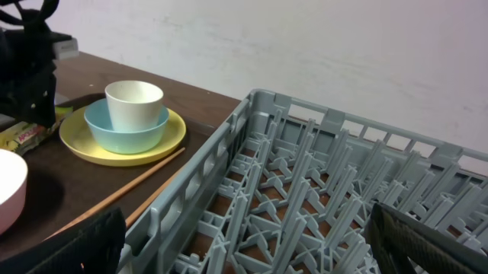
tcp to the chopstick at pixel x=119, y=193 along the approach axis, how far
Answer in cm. 16.9 cm
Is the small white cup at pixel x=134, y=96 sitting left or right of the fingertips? left
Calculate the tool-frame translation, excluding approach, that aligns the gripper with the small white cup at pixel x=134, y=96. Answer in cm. left 16.2 cm, down 2.8 cm
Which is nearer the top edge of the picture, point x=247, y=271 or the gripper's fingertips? the gripper's fingertips
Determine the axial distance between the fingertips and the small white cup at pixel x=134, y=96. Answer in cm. 28.7 cm
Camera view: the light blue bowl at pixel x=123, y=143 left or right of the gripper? left
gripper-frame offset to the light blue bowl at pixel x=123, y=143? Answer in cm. left 16.7 cm, down 8.1 cm, forward 23.6 cm
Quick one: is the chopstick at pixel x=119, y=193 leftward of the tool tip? yes
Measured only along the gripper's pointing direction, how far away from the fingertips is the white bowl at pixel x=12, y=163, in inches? 6.0 in
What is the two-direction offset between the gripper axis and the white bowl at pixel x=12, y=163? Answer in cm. left 24.7 cm, down 6.5 cm
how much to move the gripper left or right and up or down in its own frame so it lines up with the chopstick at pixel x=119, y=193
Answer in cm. left 14.9 cm, down 11.6 cm
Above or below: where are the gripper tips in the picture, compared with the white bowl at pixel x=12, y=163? below
